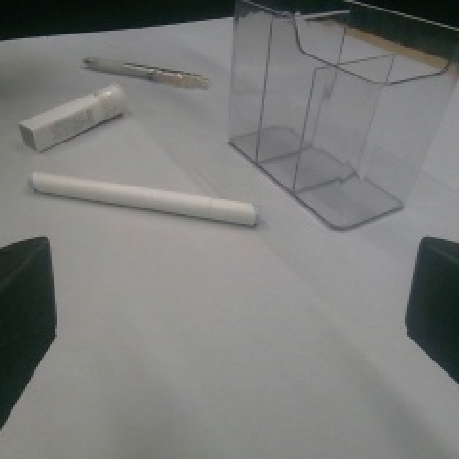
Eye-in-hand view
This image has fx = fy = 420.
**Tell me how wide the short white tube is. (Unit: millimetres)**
26 mm

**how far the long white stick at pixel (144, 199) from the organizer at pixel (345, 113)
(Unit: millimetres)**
120 mm

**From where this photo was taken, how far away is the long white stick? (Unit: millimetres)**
250 mm

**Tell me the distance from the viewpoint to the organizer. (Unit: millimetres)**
206 mm

